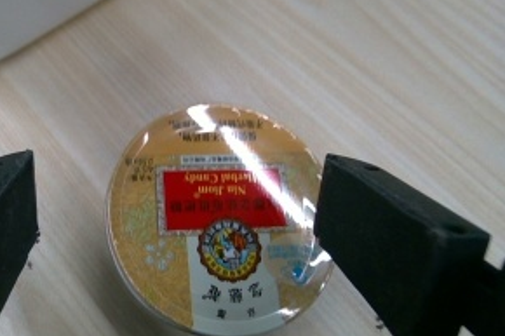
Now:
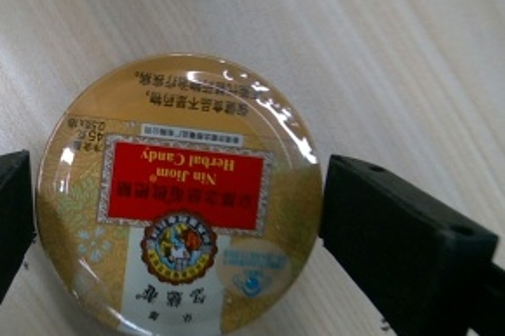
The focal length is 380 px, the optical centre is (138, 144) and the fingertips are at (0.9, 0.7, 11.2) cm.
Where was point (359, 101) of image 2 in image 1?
[341, 134]
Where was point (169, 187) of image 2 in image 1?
[211, 201]
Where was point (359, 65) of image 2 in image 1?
[331, 108]
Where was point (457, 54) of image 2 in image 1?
[401, 91]
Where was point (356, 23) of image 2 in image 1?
[318, 81]
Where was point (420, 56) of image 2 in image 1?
[375, 96]
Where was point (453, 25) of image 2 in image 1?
[390, 72]
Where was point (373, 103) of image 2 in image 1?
[352, 134]
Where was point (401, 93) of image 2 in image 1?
[371, 123]
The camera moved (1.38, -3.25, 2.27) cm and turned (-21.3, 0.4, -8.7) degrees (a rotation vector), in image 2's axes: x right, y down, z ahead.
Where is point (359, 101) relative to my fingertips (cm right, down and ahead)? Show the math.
Same point in image 1: (341, 134)
Lens distortion: small
Without the rotation = (341, 134) rotated by (21.3, -0.4, 8.7) degrees = (361, 19)
Disparity in y = 19 - 101 = -82 px
Pixels from centre = 19 - 144 = -125 px
Depth = (focal length * move down - pixels from centre * move ahead) / disparity = (380 * (-3.25) - (-125) * 2.27) / (-82) = (-1235 - (-283.75)) / (-82) = -951.25 / (-82) = 11.6 cm
Right of the camera = (x - centre x) * depth / focal length = (359 - 138) * 11.6 / 380 = 6.7 cm
Down from the camera = (y - centre y) * depth / focal length = (101 - 144) * 11.6 / 380 = -1.3 cm
Offset = (right, down, depth) - fingertips = (6.7, -1.3, 11.6) - (0.9, 0.7, 11.2) = (5.8, -2.0, 0.4) cm
If I closed now, would that point be between the fingertips? no
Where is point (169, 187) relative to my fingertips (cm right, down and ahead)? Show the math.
Same point in image 1: (211, 201)
Lens distortion: small
Without the rotation = (211, 201) rotated by (21.3, -0.4, 8.7) degrees = (210, 69)
Disparity in y = 69 - 187 = -118 px
Pixels from centre = 69 - 144 = -75 px
Depth = (focal length * move down - pixels from centre * move ahead) / disparity = (380 * (-3.25) - (-75) * 2.27) / (-118) = (-1235 - (-170.25)) / (-118) = -1064.75 / (-118) = 9.0 cm
Right of the camera = (x - centre x) * depth / focal length = (169 - 138) * 9.0 / 380 = 0.7 cm
Down from the camera = (y - centre y) * depth / focal length = (187 - 144) * 9.0 / 380 = 1.0 cm
Offset = (right, down, depth) - fingertips = (0.7, 1.0, 9.0) - (0.9, 0.7, 11.2) = (-0.2, 0.3, -2.2) cm
If I closed now, would that point be between the fingertips? yes
